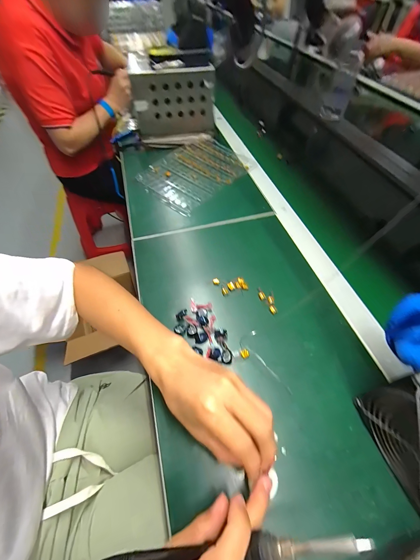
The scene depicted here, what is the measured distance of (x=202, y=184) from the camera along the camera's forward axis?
0.569m

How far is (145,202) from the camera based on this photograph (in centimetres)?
52.8

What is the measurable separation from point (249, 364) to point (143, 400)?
32.2 cm

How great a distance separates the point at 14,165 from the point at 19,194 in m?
0.145

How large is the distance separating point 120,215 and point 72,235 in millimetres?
316

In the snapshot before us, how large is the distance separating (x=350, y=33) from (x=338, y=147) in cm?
71.5

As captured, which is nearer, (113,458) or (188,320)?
(188,320)

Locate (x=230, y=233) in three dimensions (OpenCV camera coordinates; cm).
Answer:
(4.3, -9.9, 51.2)

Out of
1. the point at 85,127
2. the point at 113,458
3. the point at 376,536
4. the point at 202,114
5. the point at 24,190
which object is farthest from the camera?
the point at 24,190

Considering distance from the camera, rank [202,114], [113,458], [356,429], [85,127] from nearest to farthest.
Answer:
1. [356,429]
2. [113,458]
3. [202,114]
4. [85,127]

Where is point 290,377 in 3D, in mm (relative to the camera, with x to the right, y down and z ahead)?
(105, 127, 317)

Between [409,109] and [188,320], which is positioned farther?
[409,109]

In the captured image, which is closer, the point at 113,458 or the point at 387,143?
the point at 113,458

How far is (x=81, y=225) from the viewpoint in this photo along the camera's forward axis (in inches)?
48.07

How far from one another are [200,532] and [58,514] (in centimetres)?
26.2

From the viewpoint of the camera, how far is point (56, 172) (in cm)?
97.6

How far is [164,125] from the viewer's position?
2.205 ft

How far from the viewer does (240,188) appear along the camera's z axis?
1.741ft

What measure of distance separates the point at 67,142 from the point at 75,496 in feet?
2.961

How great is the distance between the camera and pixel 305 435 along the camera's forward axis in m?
0.282

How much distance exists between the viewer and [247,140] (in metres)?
0.787

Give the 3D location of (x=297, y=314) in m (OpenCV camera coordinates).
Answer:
(0.125, 0.049, 0.348)

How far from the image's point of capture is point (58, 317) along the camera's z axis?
0.317 m
